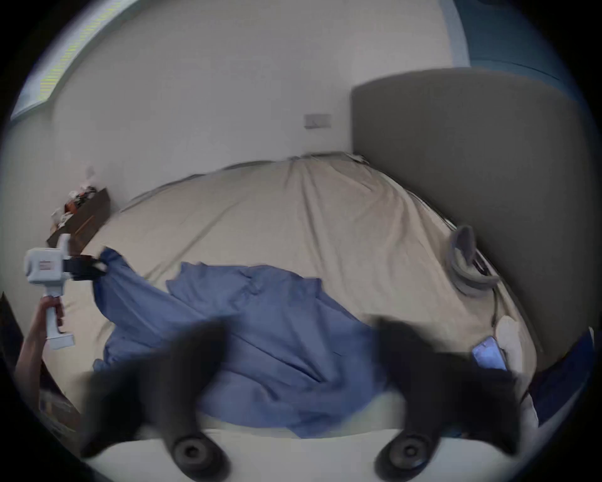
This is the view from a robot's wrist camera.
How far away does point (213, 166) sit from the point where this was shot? About 1.034 metres
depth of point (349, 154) About 0.965 metres
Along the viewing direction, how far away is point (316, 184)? About 0.650 metres
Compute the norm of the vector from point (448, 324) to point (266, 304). About 0.335 metres
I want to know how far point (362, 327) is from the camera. About 0.252 metres
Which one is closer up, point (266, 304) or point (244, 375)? Point (244, 375)
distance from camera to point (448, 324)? About 0.225 metres
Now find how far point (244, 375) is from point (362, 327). About 0.197 metres
